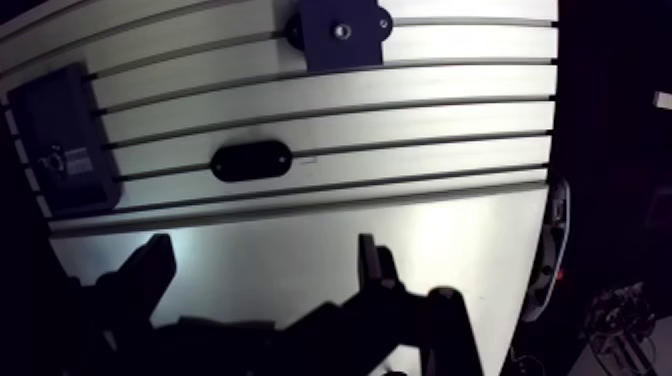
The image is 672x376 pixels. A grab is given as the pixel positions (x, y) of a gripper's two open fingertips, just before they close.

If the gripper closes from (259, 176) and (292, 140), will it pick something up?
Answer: No

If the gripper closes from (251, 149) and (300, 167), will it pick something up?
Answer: No

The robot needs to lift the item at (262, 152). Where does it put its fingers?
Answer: [[262, 187], [263, 128]]

